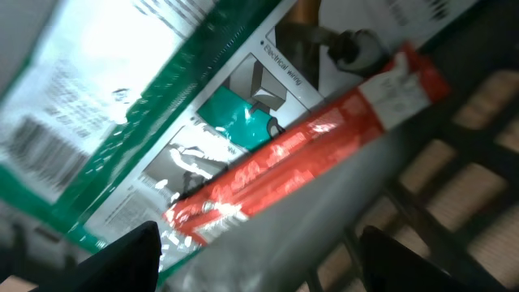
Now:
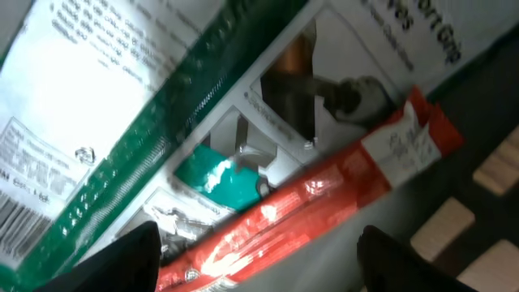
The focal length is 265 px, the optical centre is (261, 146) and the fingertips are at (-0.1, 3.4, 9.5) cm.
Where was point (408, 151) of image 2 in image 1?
[399, 96]
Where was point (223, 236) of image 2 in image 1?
[237, 171]
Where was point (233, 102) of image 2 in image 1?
[251, 50]
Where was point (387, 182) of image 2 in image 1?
[381, 124]
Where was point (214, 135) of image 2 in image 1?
[233, 79]
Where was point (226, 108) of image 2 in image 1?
[244, 54]
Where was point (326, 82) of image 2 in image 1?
[330, 32]
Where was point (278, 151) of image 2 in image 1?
[287, 95]
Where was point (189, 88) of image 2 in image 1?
[213, 36]
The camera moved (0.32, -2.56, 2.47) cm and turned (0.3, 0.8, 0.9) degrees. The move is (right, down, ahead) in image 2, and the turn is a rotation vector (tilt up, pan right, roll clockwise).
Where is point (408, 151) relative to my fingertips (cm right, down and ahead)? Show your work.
Same point in image 1: (399, 96)
Lens distortion: small
Corrected for the turn = (399, 96) rotated by (-0.3, -0.8, -0.9) degrees = (393, 96)
Shift in y = 96 - 151 = -55 px
Pixels from centre = 96 - 146 = -50 px
Depth = (focal length * move down - pixels from centre * move ahead) / shift = (265 * (-2.56) - (-50) * 2.47) / (-55) = (-678.4 - (-123.5)) / (-55) = -554.9 / (-55) = 10.1 cm
Right of the camera = (x - centre x) * depth / focal length = (408 - 261) * 10.1 / 265 = 5.6 cm
Down from the camera = (y - centre y) * depth / focal length = (151 - 146) * 10.1 / 265 = 0.2 cm
From the fingertips = (right, down, depth) - fingertips = (5.6, 0.2, 10.1) - (-0.1, 3.4, 9.5) = (5.7, -3.2, 0.6) cm
Would closing now pinch that exact spot? no
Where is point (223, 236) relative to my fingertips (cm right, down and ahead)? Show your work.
Same point in image 1: (237, 171)
Lens distortion: small
Corrected for the turn = (237, 171) rotated by (-0.3, -0.8, -0.9) degrees = (234, 173)
Shift in y = 173 - 236 = -63 px
Pixels from centre = 173 - 146 = 27 px
Depth = (focal length * move down - pixels from centre * move ahead) / shift = (265 * (-2.56) - 27 * 2.47) / (-63) = (-678.4 - 66.69) / (-63) = -745.09 / (-63) = 11.8 cm
Right of the camera = (x - centre x) * depth / focal length = (223 - 261) * 11.8 / 265 = -1.7 cm
Down from the camera = (y - centre y) * depth / focal length = (236 - 146) * 11.8 / 265 = 4.0 cm
From the fingertips = (right, down, depth) - fingertips = (-1.7, 4.0, 11.8) - (-0.1, 3.4, 9.5) = (-1.6, 0.6, 2.3) cm
Would closing now pinch that exact spot? no
